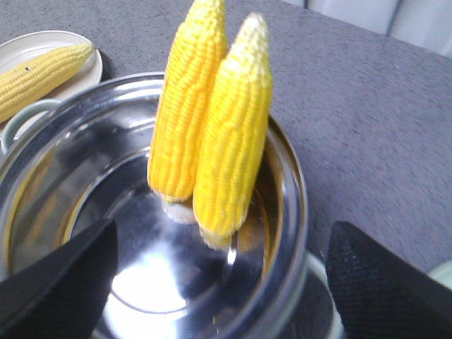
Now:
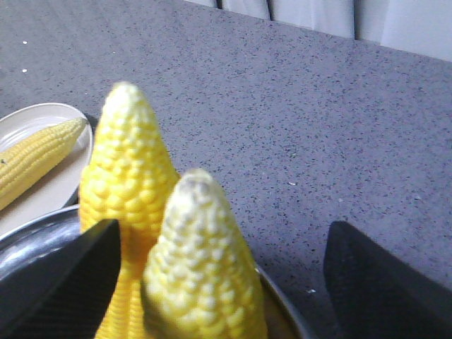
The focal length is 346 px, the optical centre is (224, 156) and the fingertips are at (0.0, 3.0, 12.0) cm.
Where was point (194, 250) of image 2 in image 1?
[255, 45]
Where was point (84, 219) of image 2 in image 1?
[178, 54]
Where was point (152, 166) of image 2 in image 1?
[221, 26]
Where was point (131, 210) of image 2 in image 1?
[210, 46]
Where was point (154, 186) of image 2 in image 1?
[221, 36]
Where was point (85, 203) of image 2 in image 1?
[183, 43]
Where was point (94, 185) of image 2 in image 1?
[191, 31]
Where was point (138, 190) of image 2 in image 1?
[214, 36]
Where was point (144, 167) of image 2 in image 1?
[218, 25]
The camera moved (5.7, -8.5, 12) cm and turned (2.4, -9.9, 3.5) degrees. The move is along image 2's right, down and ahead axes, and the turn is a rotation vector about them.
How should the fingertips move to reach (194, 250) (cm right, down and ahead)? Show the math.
Match in image 1: (255, 45)
Lens distortion: small
Without the rotation = (255, 45) rotated by (-2.4, 9.9, -3.5) degrees = (309, 54)
Parallax in y = 54 − 250 = -196 px
Pixels from centre = 54 − 156 = -102 px
Depth = (focal length × move down − pixels from centre × move ahead) ÷ parallax = (346 × (-8.5) − (-102) × 12) ÷ (-196) = (-2941 − (-1224)) ÷ (-196) = -1717 ÷ (-196) = 8.8 cm
Right of the camera = (x − centre x) × depth ÷ focal length = (194 − 224) × 8.8 ÷ 346 = -0.8 cm
Down from the camera = (y − centre y) × depth ÷ focal length = (250 − 156) × 8.8 ÷ 346 = 2.4 cm
From the fingertips = (right, down, depth) − fingertips = (-0.8, 2.4, 8.8) − (0.0, 3.0, 12.0) = (-0.8, -0.6, -3.2) cm
Is that point where the fingertips would close? maybe
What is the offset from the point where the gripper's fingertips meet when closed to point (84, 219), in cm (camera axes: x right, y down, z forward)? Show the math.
Match in image 1: (178, 54)
Lens distortion: small
Without the rotation = (178, 54) rotated by (-2.4, 9.9, -3.5) degrees = (233, 72)
Parallax in x = 233 − 84 = 149 px
Pixels from centre = 233 − 224 = 9 px
Depth = (focal length × move right − pixels from centre × move ahead) ÷ parallax = (346 × 5.7 − 9 × 12) ÷ 149 = (1972.2 − 108) ÷ 149 = 1864.2 ÷ 149 = 12.5 cm
Right of the camera = (x − centre x) × depth ÷ focal length = (84 − 224) × 12.5 ÷ 346 = -5.1 cm
Down from the camera = (y − centre y) × depth ÷ focal length = (219 − 156) × 12.5 ÷ 346 = 2.3 cm
From the fingertips = (right, down, depth) − fingertips = (-5.1, 2.3, 12.5) − (0.0, 3.0, 12.0) = (-5.1, -0.7, 0.5) cm
Is that point where the fingertips would close? no
